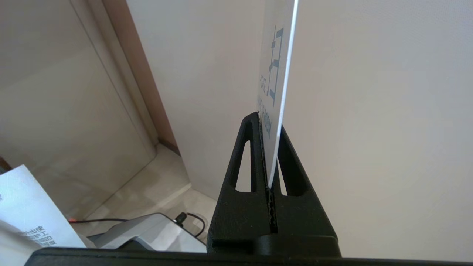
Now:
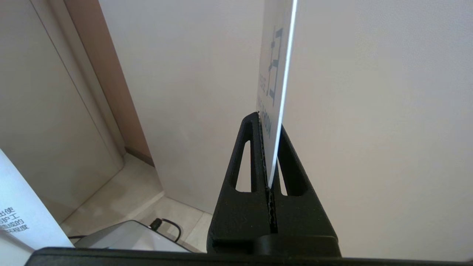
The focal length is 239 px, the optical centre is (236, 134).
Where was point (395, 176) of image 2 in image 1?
[431, 201]
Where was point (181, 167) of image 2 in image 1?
[207, 164]
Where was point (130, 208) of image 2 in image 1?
[160, 196]
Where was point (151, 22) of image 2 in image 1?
[175, 29]
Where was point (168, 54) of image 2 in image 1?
[192, 60]
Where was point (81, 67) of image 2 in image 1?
[117, 63]
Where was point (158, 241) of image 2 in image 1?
[182, 235]
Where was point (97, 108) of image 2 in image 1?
[131, 101]
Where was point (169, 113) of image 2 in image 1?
[195, 115]
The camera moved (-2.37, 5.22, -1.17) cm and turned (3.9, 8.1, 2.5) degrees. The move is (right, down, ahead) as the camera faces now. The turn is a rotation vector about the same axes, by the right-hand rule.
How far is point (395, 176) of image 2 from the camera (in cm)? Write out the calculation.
Same point in image 1: (431, 201)
Lens distortion: small
Without the rotation = (431, 201) rotated by (-3.9, -8.1, -2.5) degrees = (386, 204)
Shift in y = 204 − 176 = 28 px
Pixels from centre = 204 − 134 = 70 px
Depth = (focal length × move down − pixels from centre × move ahead) / shift = (239 × 5.22 − 70 × (-1.17)) / 28 = (1247.58 − (-81.9)) / 28 = 1329.48 / 28 = 47.5 cm
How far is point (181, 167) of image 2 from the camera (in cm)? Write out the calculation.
Same point in image 1: (207, 164)
Lens distortion: small
Without the rotation = (207, 164) rotated by (-3.9, -8.1, -2.5) degrees = (173, 184)
Shift in y = 184 − 167 = 17 px
Pixels from centre = 184 − 134 = 50 px
Depth = (focal length × move down − pixels from centre × move ahead) / shift = (239 × 5.22 − 50 × (-1.17)) / 17 = (1247.58 − (-58.5)) / 17 = 1306.08 / 17 = 76.8 cm
